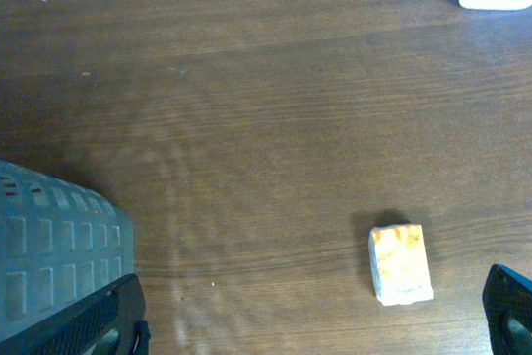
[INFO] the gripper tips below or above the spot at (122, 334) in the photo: Above
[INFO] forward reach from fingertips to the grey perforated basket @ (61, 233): 126 mm
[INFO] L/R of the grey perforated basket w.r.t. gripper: Left
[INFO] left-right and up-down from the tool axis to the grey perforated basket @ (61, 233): 186 mm to the left; 71 mm down
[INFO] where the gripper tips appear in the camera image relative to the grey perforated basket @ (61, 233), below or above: Below
